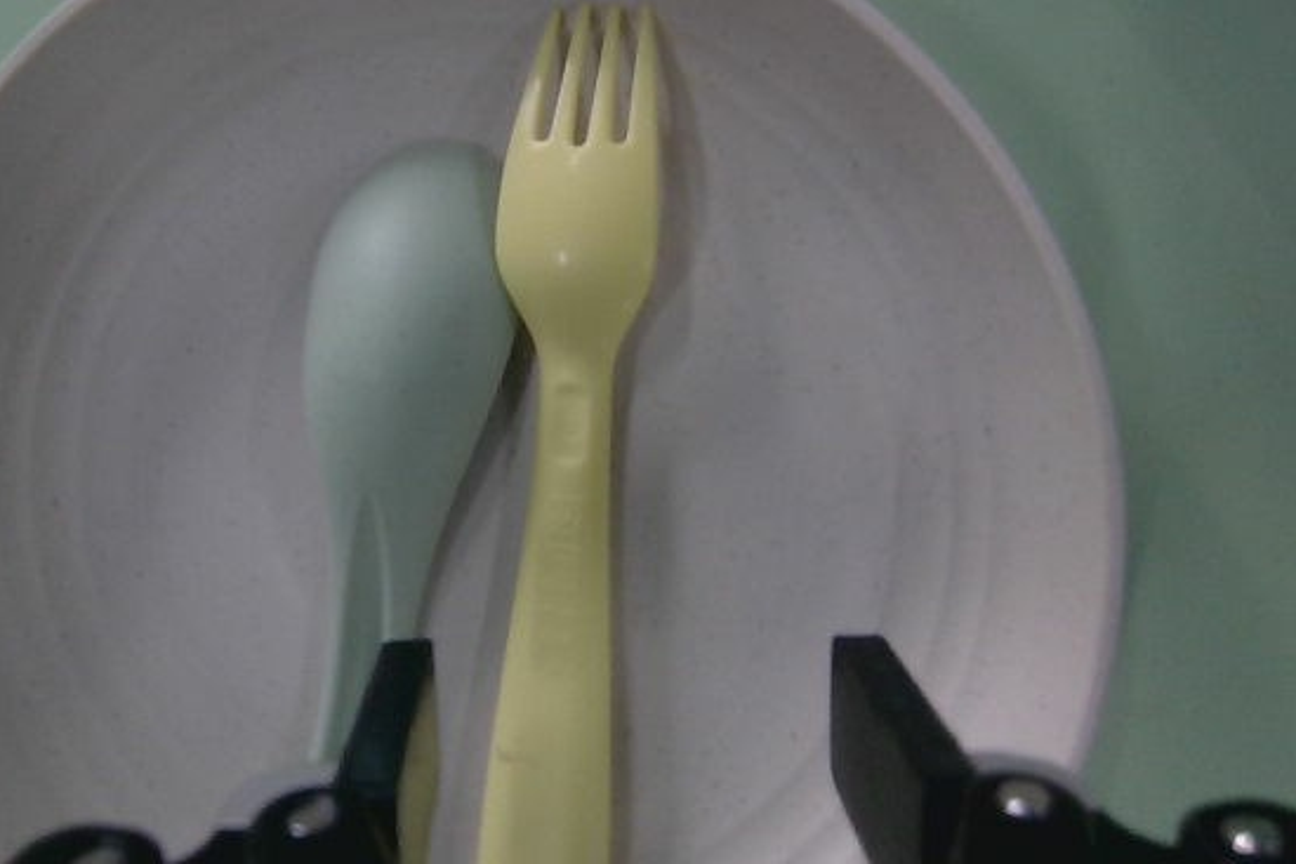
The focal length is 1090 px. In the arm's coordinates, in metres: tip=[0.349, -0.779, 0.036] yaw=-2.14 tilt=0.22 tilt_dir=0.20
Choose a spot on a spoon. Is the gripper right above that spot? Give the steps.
Spoon: pixel (406, 370)
Going straight down, the gripper lands at: (643, 655)
Offset right in the image ≈ -0.035 m
Offset up in the image ≈ 0.049 m
Image right, in the arm's axes = (cos(yaw), sin(yaw)) = (cos(-2.14), sin(-2.14)) = (-0.539, -0.842)
Image up, in the arm's axes = (-sin(yaw), cos(yaw)) = (0.842, -0.539)
Move = offset right × image right + offset up × image up = -0.035 × (-0.539, -0.842) + 0.049 × (0.842, -0.539) = (0.060, 0.003) m
Goal = tip + move = (0.349, -0.779) + (0.060, 0.003) = (0.409, -0.776) m
Distance to move = √(0.060² + 0.003²) = 0.060 m
Lined up (within 0.02 m)? 0.060 ≥ 0.02, so no
